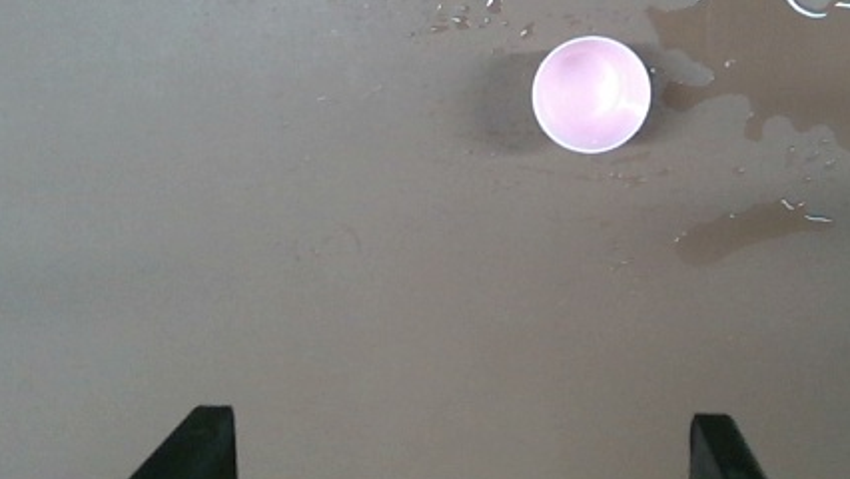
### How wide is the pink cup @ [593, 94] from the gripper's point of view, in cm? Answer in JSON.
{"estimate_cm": 7.7}

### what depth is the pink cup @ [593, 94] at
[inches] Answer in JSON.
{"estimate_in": 21.1}

